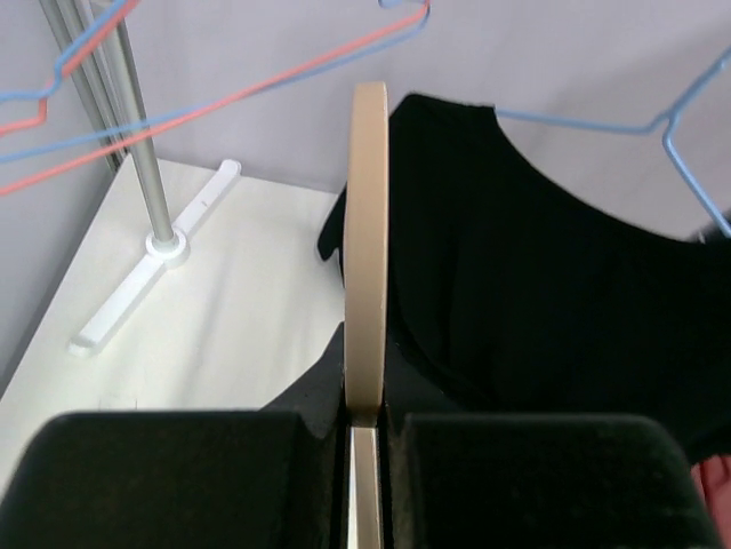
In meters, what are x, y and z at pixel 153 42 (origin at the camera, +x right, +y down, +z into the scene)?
(-0.281, -0.306, 0.575)

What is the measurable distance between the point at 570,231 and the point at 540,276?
1.92 inches

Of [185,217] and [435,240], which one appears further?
[185,217]

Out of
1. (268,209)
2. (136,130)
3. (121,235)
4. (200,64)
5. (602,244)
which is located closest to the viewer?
(602,244)

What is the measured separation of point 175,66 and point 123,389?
0.43 m

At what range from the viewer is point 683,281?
0.943 ft

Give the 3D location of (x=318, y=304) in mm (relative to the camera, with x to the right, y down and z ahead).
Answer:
(-76, 40, 666)

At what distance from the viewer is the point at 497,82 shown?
58.4 cm

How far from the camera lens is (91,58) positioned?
22.74 inches

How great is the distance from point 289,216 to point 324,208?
6.3 centimetres

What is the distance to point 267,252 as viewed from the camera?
0.69 m

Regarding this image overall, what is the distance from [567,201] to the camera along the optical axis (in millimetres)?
323

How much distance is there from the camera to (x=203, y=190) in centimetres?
70.4

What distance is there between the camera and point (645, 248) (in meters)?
0.29

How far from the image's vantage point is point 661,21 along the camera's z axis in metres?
0.50

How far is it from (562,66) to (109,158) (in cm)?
68.0

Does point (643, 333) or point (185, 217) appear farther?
point (185, 217)
